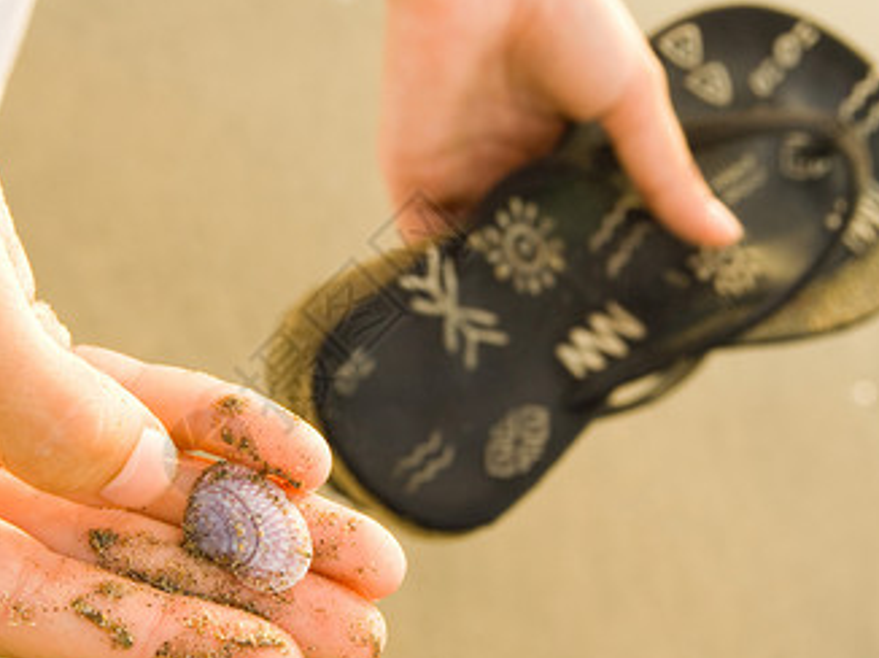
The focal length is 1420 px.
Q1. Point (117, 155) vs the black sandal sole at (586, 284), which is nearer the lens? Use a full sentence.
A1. Weighing point (117, 155) against the black sandal sole at (586, 284) for camera distance, the nearer is the black sandal sole at (586, 284).

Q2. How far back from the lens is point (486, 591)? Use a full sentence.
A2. Measured from the camera, point (486, 591) is 550 millimetres away.

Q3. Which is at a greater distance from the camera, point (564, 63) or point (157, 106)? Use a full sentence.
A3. Of point (564, 63) and point (157, 106), the one farther from the camera is point (157, 106).

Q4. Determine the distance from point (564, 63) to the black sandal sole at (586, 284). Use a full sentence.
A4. The vector from point (564, 63) to the black sandal sole at (586, 284) has a length of 77 millimetres.

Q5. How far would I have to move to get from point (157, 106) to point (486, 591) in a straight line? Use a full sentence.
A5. A straight line from point (157, 106) to point (486, 591) would be 242 millimetres long.

